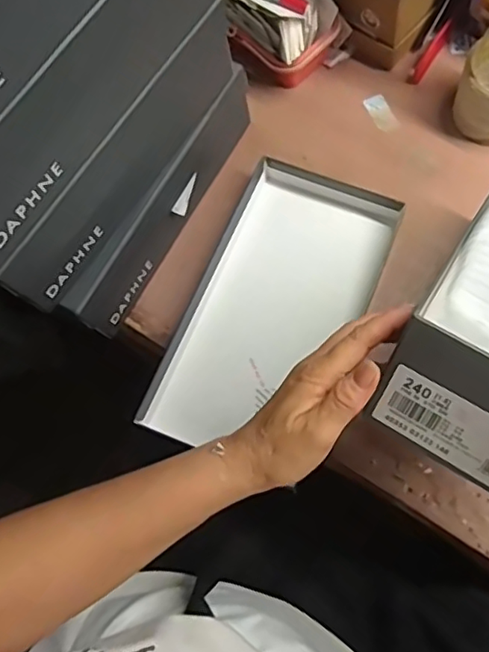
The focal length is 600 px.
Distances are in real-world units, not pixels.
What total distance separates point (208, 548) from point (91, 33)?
40.9cm

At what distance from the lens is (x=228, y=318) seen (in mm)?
626

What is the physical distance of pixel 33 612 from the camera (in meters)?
0.379

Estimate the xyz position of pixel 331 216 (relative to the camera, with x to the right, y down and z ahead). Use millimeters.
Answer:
(94, -118, 636)

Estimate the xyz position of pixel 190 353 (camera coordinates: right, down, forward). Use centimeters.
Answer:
(-5.2, 2.7, 61.4)

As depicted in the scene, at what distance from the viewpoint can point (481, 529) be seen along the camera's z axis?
53.2cm

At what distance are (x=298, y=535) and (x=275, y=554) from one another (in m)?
0.025

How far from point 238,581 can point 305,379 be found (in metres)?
0.236

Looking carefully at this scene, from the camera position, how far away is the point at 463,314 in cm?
37.1

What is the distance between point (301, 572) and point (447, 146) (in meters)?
0.471

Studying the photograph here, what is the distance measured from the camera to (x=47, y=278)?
0.516 metres

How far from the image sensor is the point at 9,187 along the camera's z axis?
422mm

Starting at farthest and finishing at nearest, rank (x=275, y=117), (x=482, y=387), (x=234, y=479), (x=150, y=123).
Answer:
(x=275, y=117) → (x=150, y=123) → (x=234, y=479) → (x=482, y=387)

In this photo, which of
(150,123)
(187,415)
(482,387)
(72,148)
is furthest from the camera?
(187,415)

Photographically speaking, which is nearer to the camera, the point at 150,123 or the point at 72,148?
the point at 72,148

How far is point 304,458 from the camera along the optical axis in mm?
371

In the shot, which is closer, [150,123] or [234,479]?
[234,479]

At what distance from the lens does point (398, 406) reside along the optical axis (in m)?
0.378

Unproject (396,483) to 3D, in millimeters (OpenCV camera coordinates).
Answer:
(142, 147, 553)

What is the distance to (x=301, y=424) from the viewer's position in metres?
0.367

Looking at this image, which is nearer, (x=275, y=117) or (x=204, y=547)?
(x=204, y=547)

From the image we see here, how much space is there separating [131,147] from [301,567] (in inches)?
15.36

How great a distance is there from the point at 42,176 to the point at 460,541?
46.5 centimetres
